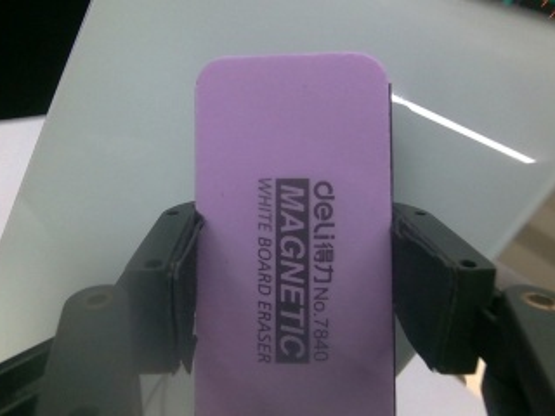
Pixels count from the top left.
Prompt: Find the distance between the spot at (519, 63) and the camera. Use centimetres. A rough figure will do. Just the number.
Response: 11

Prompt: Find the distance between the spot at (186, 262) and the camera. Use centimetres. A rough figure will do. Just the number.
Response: 8

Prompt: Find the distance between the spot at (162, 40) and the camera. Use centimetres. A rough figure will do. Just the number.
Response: 17

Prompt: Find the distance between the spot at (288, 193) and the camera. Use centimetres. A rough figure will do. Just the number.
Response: 8

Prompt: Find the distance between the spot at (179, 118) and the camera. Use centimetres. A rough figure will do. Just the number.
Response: 16

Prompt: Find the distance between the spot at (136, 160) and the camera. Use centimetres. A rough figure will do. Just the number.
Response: 17

